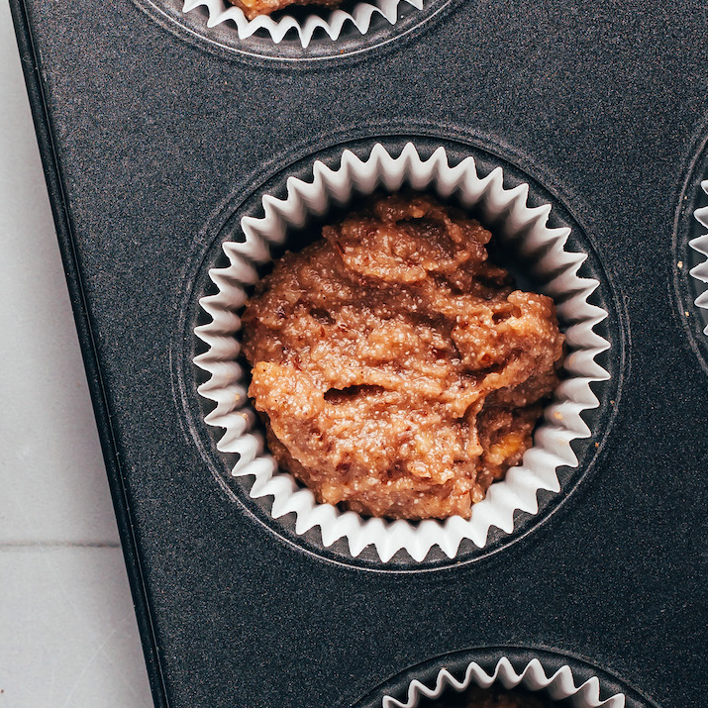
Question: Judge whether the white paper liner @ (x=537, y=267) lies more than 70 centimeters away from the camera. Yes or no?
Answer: No.

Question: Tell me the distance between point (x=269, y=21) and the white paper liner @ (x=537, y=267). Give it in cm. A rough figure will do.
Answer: About 6 centimeters.

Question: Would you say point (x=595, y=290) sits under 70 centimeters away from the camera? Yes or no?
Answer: Yes.

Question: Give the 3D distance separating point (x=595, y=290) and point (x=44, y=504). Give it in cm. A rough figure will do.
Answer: About 11 centimeters.

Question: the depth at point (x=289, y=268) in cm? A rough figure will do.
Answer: About 34 centimeters.

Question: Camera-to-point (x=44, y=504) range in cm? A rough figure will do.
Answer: About 37 centimeters.

